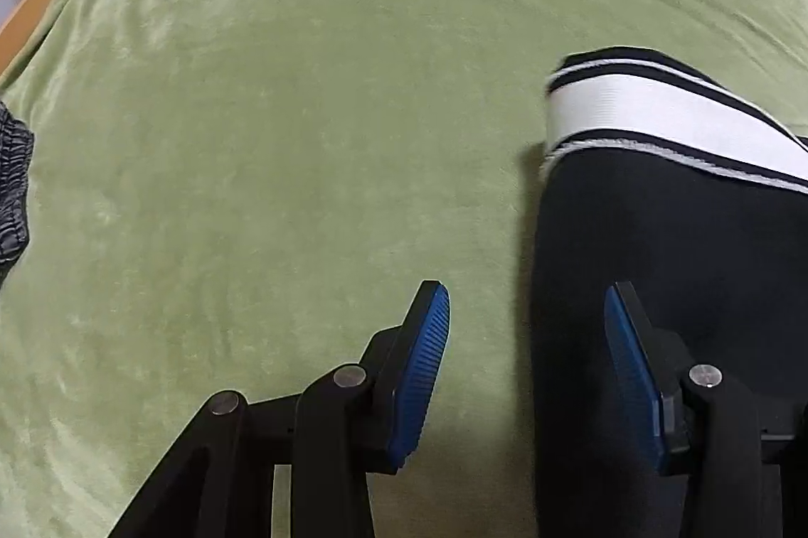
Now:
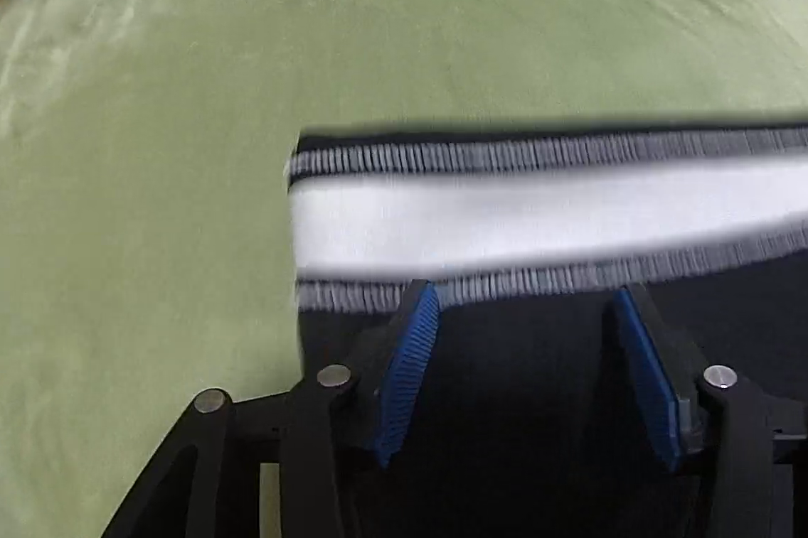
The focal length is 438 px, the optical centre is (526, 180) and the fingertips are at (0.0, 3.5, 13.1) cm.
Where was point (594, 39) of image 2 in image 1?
[691, 61]
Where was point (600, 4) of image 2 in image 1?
[695, 34]
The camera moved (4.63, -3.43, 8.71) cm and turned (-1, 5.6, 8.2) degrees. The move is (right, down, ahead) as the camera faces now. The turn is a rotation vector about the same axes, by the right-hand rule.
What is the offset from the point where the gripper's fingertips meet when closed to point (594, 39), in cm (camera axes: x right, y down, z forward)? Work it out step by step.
Same point in image 1: (691, 61)
Lens distortion: too large to triangulate
Depth by eye ≈ 26.5 cm
Right of the camera ≈ 4.3 cm
Down from the camera ≈ -8.9 cm
Offset = (right, down, depth) - fingertips = (4.3, -8.9, 26.5) - (0.0, 3.5, 13.1) = (4.3, -12.4, 13.4) cm
Between the fingers? no
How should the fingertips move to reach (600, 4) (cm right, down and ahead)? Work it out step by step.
Same point in image 1: (695, 34)
Lens distortion: too large to triangulate
Depth by eye ≈ 28.9 cm
Right of the camera ≈ 5.2 cm
Down from the camera ≈ -12.4 cm
Offset = (right, down, depth) - fingertips = (5.2, -12.4, 28.9) - (0.0, 3.5, 13.1) = (5.2, -15.9, 15.8) cm
Between the fingers? no
